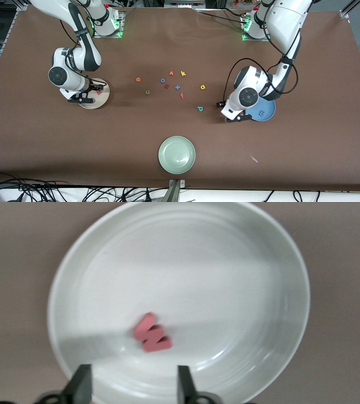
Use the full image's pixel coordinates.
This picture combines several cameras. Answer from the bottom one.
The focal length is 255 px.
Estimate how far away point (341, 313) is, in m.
0.23
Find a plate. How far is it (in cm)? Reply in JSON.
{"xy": [269, 240], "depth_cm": 18.5}
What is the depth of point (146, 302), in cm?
20.8
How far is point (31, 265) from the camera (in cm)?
19.7
